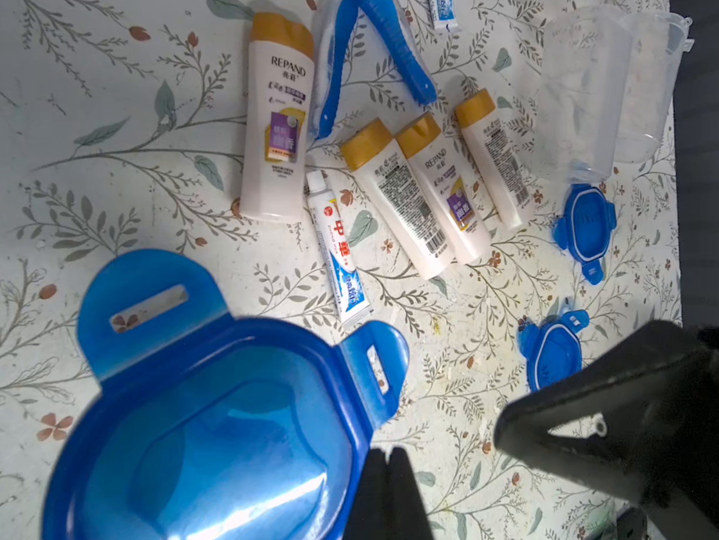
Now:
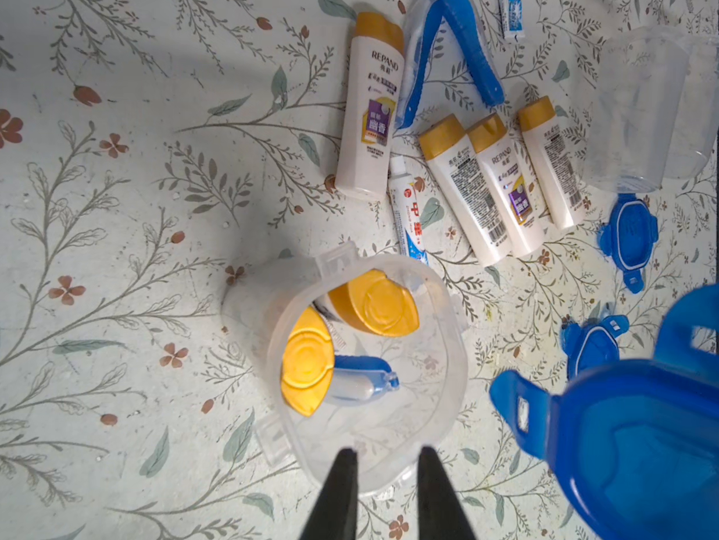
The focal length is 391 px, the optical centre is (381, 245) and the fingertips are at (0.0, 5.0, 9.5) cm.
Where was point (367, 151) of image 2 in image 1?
[272, 171]
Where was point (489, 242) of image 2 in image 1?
[427, 254]
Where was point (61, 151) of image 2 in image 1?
out of view
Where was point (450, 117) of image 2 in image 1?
[375, 122]
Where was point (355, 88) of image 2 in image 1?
[255, 100]
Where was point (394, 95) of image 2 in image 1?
[304, 103]
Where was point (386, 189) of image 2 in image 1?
[305, 208]
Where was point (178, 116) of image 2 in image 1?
[35, 151]
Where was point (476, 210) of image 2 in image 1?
[410, 221]
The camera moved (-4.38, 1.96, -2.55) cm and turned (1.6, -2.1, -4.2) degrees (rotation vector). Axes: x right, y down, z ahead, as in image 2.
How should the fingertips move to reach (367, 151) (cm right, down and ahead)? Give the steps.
In image 1: (272, 171)
Lens distortion: small
With the camera's turn undone = (272, 171) rotated by (-1.6, 2.1, 4.2) degrees = (293, 176)
Disparity in x = 293 - 367 = -74 px
Pixels from centre = 293 - 381 = -88 px
Depth = (focal length * move right - pixels from centre * move ahead) / disparity = (391 * (-4.38) - (-88) * (-2.55)) / (-74) = (-1712.58 - 224.4) / (-74) = -1936.98 / (-74) = 26.2 cm
Right of the camera: about -1.0 cm
Down from the camera: about -5.9 cm
Offset = (right, down, depth) - fingertips = (-1.0, -5.9, 26.2) - (0.0, 5.0, 9.5) = (-1.0, -10.9, 16.7) cm
Would closing now pinch that exact spot? no
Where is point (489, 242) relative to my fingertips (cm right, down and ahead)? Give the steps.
In image 1: (427, 254)
Lens distortion: small
With the camera's turn undone = (427, 254) rotated by (-1.6, 2.1, 4.2) degrees = (440, 269)
Disparity in x = 440 - 489 = -49 px
Pixels from centre = 440 - 381 = 59 px
Depth = (focal length * move right - pixels from centre * move ahead) / disparity = (391 * (-4.38) - 59 * (-2.55)) / (-49) = (-1712.58 - (-150.45)) / (-49) = -1562.13 / (-49) = 31.9 cm
Right of the camera = (x - centre x) * depth / focal length = (489 - 381) * 31.9 / 391 = 8.8 cm
Down from the camera = (y - centre y) * depth / focal length = (242 - 245) * 31.9 / 391 = -0.2 cm
Offset = (right, down, depth) - fingertips = (8.8, -0.2, 31.9) - (0.0, 5.0, 9.5) = (8.8, -5.2, 22.4) cm
Would closing now pinch that exact spot? no
